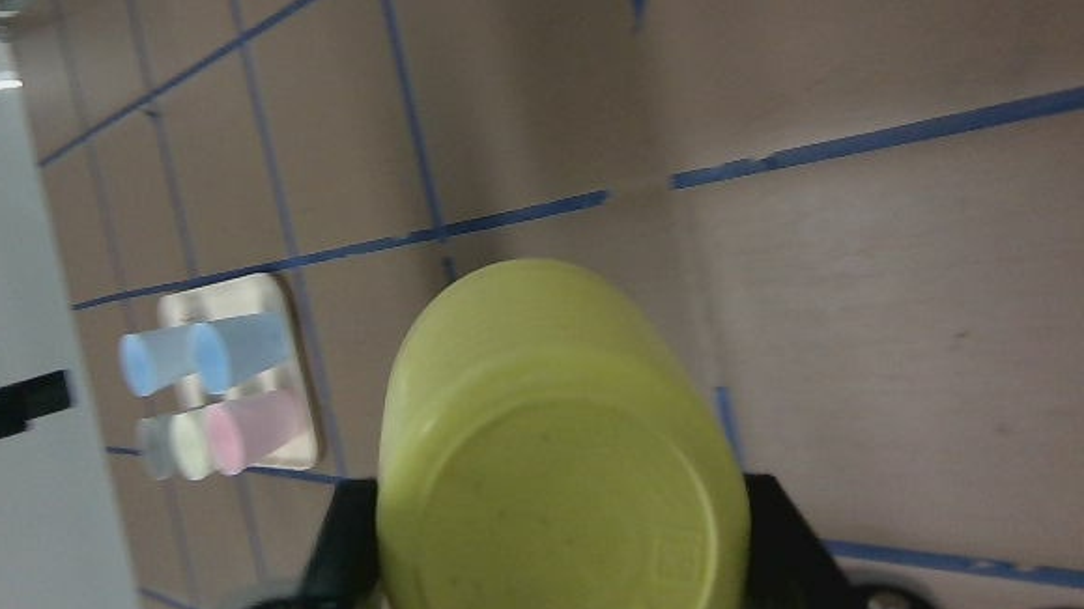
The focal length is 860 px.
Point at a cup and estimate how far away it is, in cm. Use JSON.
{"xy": [234, 348], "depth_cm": 88.6}
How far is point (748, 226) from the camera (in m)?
0.529
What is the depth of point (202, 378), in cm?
90.6
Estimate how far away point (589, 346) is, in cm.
14.3
